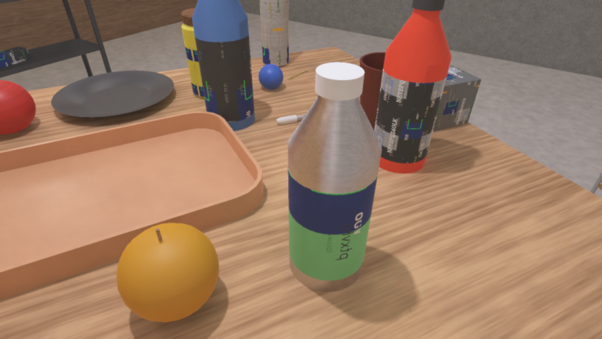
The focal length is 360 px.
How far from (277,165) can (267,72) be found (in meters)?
0.220

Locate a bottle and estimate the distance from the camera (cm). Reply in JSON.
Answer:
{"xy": [332, 182], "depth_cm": 23.5}

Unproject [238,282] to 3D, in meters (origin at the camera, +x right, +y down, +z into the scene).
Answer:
(-0.053, 0.096, 0.308)

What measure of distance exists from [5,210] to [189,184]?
0.603ft

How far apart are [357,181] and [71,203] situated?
0.316 meters

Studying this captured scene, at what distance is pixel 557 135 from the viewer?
7.226 ft

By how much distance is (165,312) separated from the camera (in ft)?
0.814

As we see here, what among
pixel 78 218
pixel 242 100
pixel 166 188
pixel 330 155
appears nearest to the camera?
pixel 330 155

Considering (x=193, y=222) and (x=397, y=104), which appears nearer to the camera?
(x=193, y=222)

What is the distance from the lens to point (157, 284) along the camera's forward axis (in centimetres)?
24.1

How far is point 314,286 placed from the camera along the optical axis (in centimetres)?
30.1

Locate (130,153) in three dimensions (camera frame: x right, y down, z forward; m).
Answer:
(-0.217, -0.020, 0.461)

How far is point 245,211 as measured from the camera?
1.224 feet

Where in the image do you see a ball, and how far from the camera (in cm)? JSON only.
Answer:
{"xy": [271, 77], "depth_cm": 60.4}

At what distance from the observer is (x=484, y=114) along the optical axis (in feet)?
7.929

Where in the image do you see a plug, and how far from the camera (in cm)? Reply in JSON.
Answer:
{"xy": [289, 119], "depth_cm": 52.9}

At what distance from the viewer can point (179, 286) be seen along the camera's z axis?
0.245 metres

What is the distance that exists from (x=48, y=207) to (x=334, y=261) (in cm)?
30.7

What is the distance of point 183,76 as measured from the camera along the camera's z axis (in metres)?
0.680

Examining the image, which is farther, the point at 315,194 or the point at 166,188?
the point at 166,188

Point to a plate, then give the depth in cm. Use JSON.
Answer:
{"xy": [112, 93], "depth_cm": 60.4}
